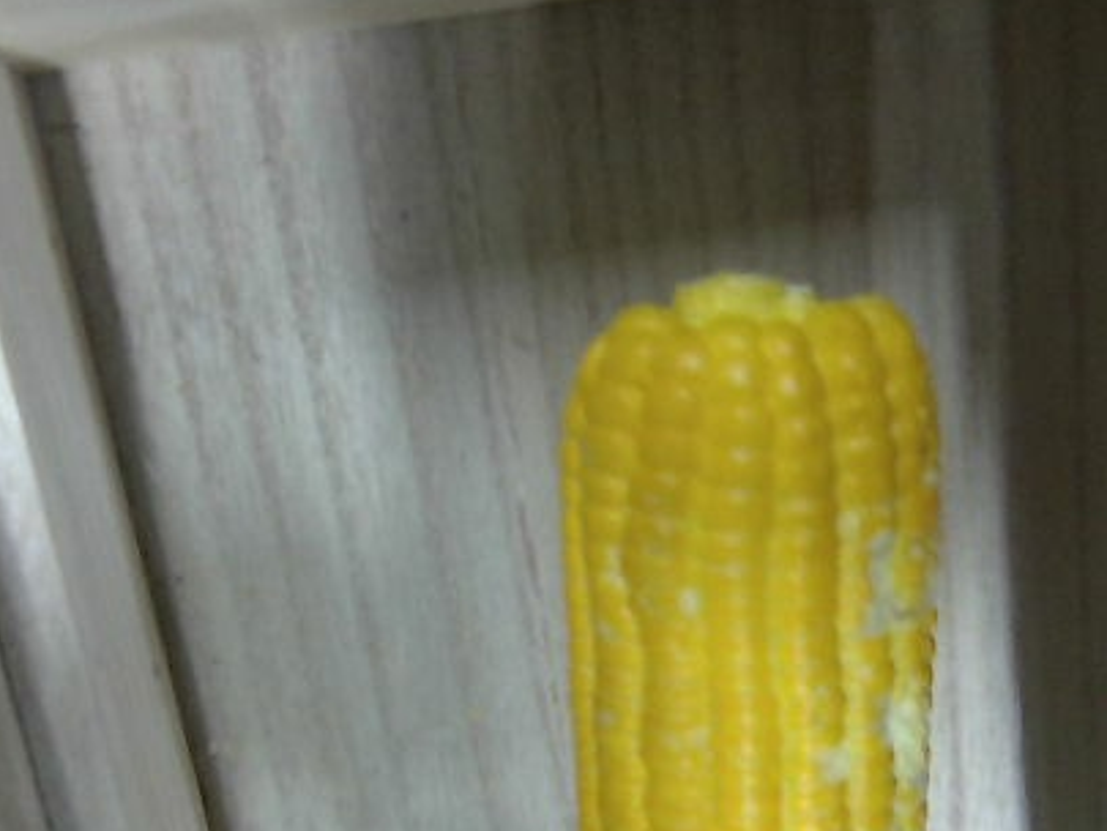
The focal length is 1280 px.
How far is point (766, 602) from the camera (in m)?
0.128
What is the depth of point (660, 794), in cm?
13.7
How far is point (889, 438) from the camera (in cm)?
12.9
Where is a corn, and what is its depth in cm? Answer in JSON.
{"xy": [747, 438], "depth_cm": 12.3}
